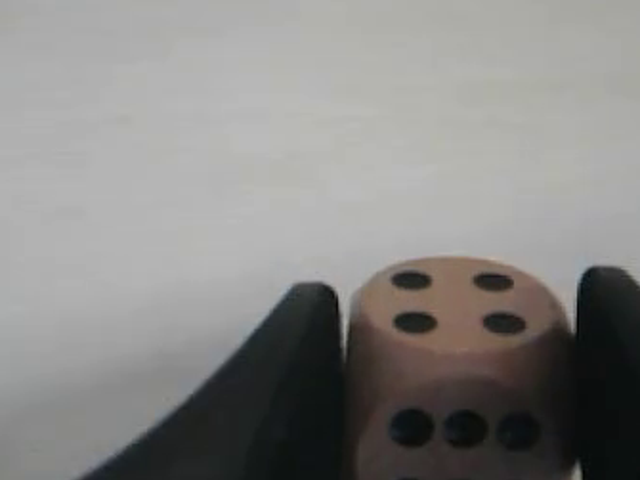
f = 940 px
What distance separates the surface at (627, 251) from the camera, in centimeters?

roughly 27.6 centimeters

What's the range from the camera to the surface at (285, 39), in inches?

roughly 10.3 inches

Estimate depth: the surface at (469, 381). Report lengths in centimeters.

roughly 10.1 centimeters

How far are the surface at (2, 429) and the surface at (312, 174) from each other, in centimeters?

roughly 9.8 centimeters

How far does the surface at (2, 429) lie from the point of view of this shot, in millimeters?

roughly 247 millimeters

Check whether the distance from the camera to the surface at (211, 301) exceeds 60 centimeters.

no

